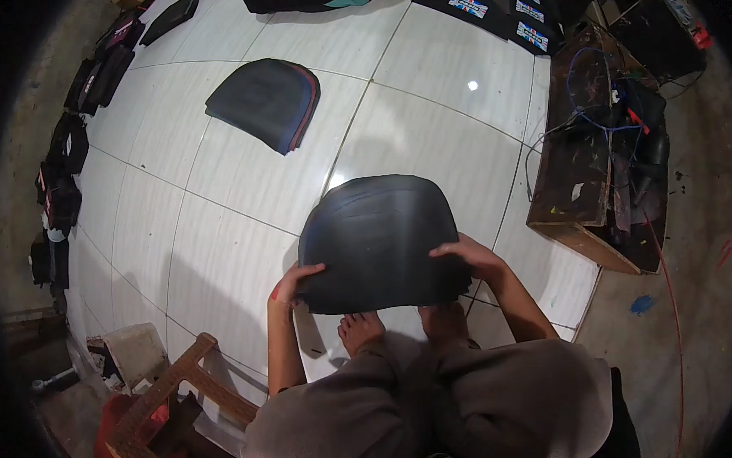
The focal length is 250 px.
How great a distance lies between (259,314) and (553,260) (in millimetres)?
753

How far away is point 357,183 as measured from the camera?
0.515 m

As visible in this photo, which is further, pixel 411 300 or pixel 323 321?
pixel 323 321

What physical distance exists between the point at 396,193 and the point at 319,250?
0.602ft

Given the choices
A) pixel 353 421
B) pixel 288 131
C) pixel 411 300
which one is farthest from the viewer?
pixel 288 131

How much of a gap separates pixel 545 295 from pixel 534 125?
44.4 centimetres

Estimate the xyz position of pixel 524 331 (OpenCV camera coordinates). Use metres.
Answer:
(0.278, 0.181, 0.357)

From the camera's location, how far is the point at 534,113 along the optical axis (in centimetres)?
51.5

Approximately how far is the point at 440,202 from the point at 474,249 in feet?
0.372

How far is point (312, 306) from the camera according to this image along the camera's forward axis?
19.08 inches

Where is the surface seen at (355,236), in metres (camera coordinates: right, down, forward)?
(-0.020, 0.014, 0.482)

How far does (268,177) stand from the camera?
0.550m

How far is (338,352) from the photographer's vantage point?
1.805ft

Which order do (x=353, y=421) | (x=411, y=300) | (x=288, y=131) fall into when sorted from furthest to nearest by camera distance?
1. (x=288, y=131)
2. (x=411, y=300)
3. (x=353, y=421)

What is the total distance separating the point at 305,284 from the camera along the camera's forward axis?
477 millimetres

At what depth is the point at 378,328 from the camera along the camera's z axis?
0.524 m

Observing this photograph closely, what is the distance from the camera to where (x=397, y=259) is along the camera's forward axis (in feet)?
1.554

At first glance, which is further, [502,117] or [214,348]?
[214,348]

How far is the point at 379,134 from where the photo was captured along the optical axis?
53.3cm

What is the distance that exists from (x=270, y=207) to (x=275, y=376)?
36.3cm

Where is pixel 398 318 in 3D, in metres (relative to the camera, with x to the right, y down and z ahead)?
(0.074, 0.206, 0.555)

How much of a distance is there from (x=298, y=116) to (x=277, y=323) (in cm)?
44.3
